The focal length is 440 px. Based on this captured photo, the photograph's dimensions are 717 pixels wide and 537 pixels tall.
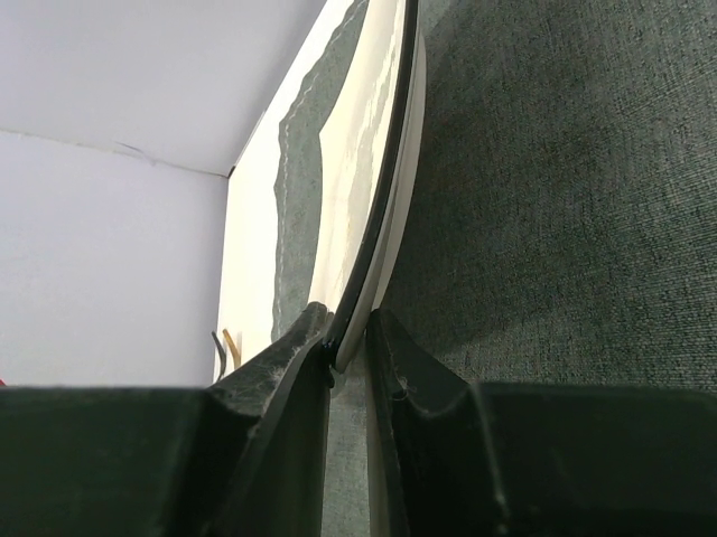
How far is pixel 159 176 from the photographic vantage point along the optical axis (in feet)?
2.52

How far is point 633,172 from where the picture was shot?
0.14 m

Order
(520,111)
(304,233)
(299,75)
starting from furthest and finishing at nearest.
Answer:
(299,75)
(304,233)
(520,111)

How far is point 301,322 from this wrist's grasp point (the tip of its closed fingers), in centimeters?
2.5

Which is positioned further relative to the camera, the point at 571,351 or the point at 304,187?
the point at 304,187

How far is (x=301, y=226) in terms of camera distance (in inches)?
16.37

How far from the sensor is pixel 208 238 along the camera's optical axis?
77.9cm

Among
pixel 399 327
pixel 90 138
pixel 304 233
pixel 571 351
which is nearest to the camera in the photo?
pixel 399 327

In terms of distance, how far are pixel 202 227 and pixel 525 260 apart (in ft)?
2.28

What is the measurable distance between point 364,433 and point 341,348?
0.17 metres

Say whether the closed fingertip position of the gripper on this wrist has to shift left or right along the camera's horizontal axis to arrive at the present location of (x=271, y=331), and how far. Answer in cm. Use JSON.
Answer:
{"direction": "left", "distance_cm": 8.3}

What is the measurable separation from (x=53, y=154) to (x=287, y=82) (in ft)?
1.43

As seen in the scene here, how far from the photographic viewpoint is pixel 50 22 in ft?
1.66

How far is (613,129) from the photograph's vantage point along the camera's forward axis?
15.3 cm

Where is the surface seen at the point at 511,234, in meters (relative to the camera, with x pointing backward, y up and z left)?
(-0.186, 0.013, -0.066)

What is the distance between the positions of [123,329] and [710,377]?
2.369 feet

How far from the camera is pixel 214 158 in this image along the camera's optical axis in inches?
30.59

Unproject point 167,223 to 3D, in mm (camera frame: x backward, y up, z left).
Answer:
(-753, 72, 324)

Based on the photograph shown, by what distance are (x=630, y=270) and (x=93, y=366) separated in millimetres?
706

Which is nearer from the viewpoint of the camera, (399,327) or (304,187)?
(399,327)

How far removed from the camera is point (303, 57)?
0.50m

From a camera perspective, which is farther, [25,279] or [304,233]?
[25,279]

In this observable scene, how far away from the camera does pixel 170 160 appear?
2.549 ft

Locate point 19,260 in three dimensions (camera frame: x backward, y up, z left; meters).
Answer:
(-0.637, 0.007, 0.492)

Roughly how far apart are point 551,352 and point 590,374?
0.02 m

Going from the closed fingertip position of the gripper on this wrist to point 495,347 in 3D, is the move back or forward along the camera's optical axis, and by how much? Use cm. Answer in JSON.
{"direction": "forward", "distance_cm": 3.4}

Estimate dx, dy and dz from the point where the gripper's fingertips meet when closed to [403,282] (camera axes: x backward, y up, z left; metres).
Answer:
(-0.104, 0.009, -0.030)
